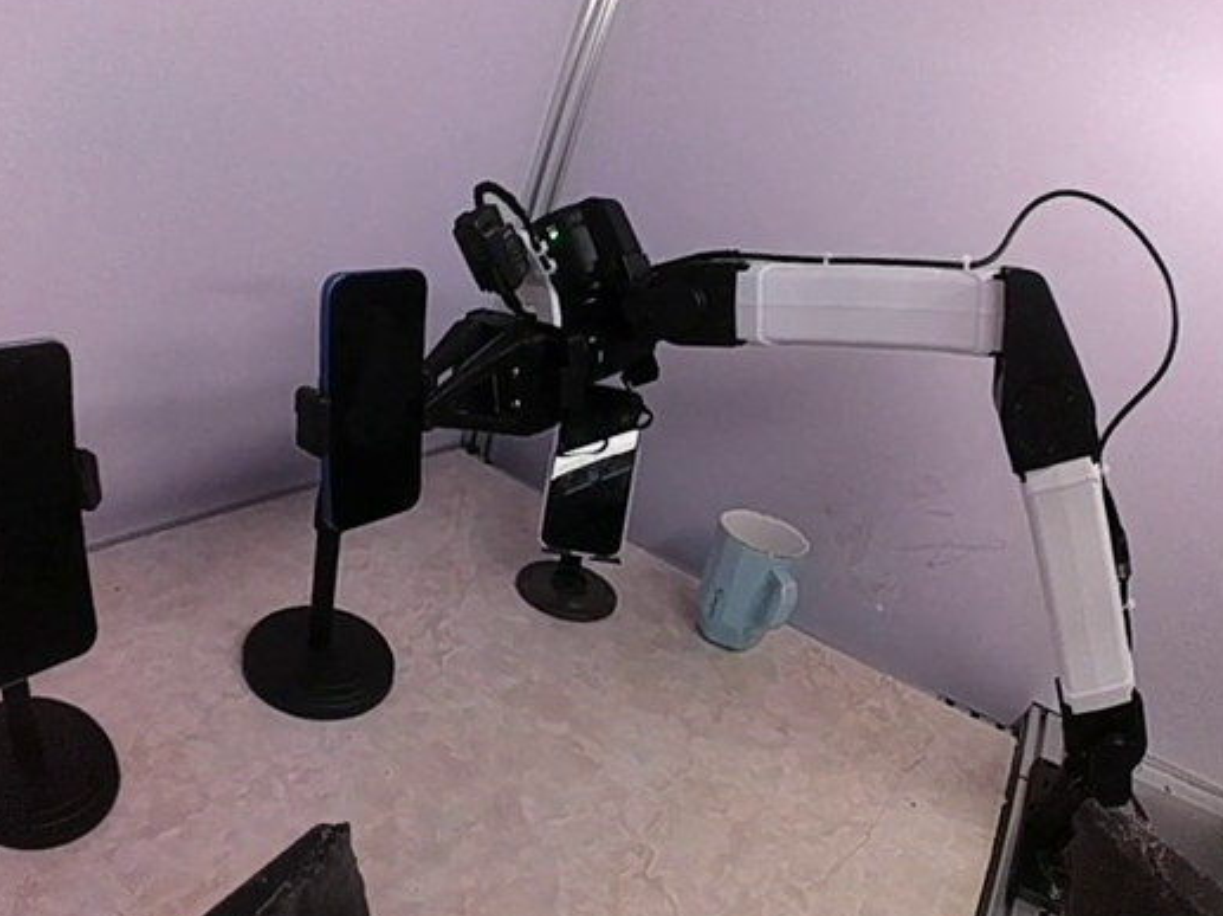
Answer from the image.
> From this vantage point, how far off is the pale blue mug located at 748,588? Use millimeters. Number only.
723
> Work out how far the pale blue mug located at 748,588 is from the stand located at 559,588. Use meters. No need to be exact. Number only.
0.17
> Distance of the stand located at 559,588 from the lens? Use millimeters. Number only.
749
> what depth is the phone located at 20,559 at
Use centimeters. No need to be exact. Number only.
27
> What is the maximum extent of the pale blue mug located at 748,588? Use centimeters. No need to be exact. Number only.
13
